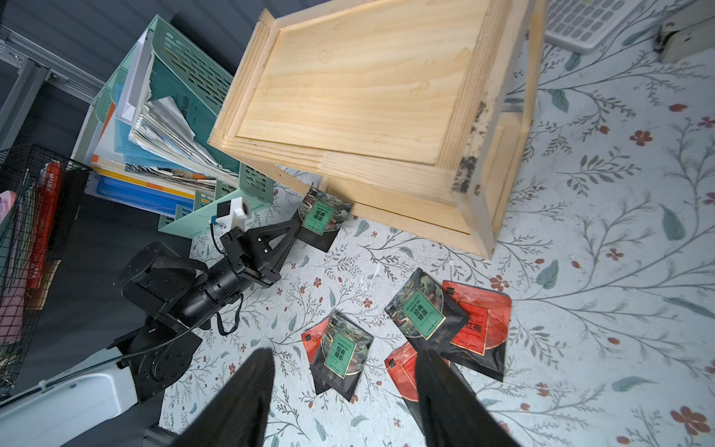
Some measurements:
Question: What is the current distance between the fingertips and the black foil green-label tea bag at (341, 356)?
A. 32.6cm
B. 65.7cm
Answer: A

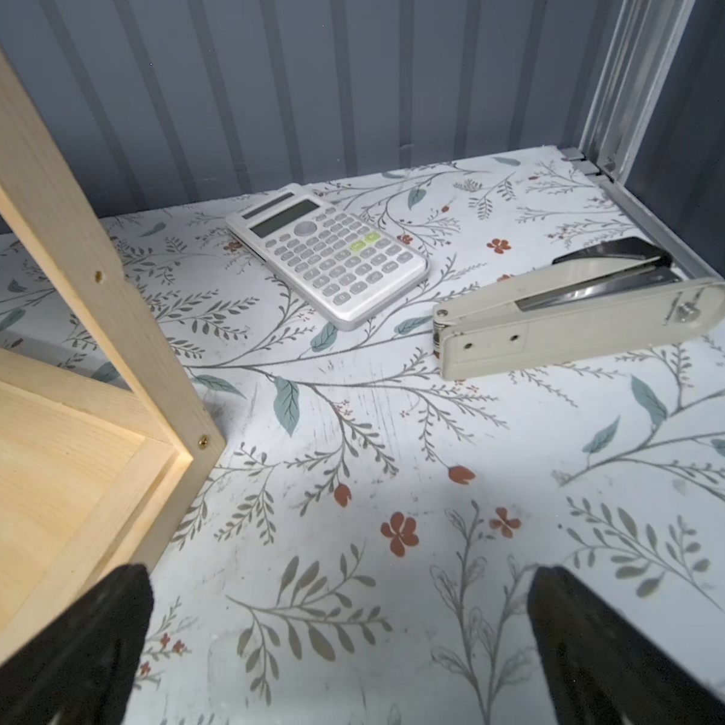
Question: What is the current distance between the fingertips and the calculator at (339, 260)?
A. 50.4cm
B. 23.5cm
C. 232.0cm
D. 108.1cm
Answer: B

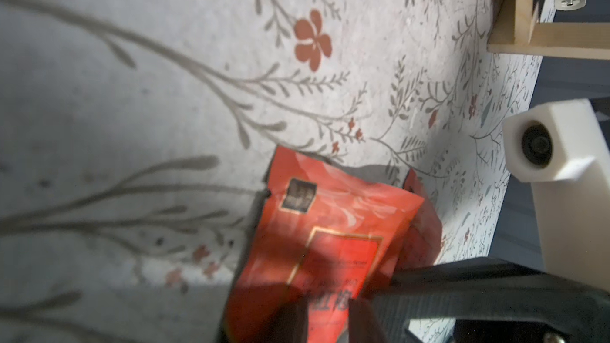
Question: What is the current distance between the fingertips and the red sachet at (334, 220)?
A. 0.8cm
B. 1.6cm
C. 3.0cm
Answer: C

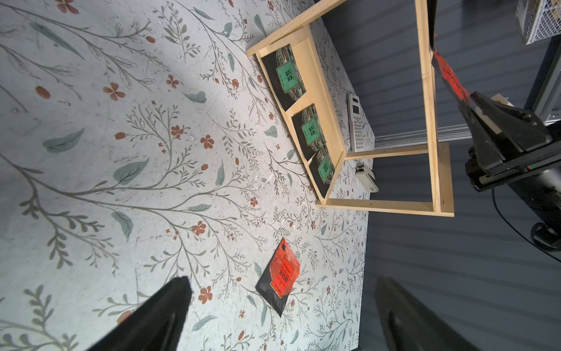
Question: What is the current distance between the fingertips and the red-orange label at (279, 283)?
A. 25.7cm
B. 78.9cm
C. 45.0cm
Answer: A

